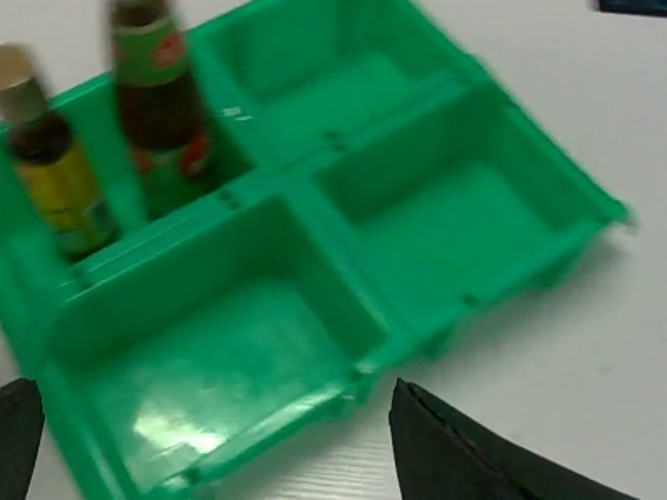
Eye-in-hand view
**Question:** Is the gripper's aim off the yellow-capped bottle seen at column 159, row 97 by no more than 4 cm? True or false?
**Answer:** False

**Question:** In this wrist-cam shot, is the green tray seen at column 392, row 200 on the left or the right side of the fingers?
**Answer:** Right

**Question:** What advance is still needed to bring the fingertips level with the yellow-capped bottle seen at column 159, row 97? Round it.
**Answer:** Roughly 0.21 m

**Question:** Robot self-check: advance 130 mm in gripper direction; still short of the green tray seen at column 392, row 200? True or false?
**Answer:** True

